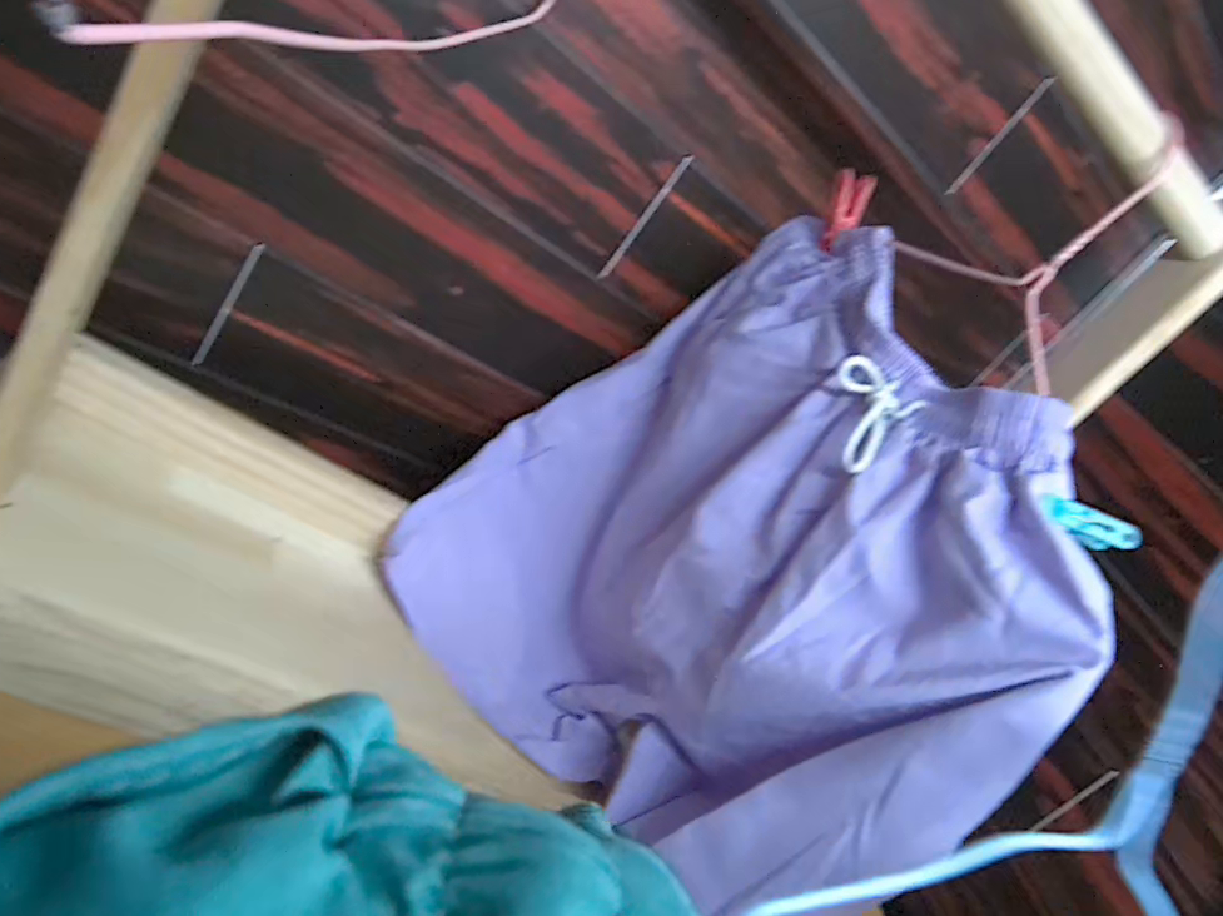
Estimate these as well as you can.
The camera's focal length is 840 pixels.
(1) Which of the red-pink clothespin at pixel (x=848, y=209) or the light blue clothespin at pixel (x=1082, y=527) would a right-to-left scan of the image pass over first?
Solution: The light blue clothespin.
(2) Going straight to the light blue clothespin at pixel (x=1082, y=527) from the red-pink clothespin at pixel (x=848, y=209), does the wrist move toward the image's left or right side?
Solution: Right.
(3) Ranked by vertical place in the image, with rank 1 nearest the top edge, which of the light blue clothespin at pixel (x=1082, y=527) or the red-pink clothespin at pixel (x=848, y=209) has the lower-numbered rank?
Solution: The red-pink clothespin.
